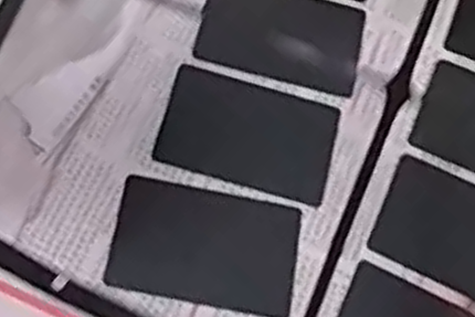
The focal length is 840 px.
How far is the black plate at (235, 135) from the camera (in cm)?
42.1
